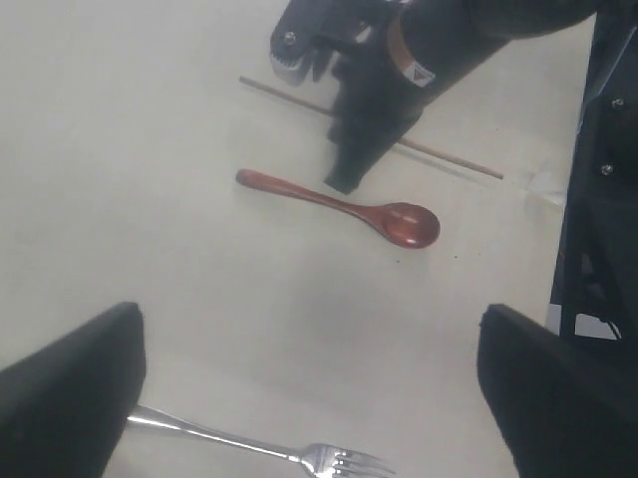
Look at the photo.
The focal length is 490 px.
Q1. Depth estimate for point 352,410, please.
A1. Depth: 15in.

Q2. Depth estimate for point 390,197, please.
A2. Depth: 17in.

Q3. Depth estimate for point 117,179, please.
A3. Depth: 16in.

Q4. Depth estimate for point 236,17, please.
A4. Depth: 19in.

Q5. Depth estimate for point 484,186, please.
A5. Depth: 18in.

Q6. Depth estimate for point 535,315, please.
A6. Depth: 17in.

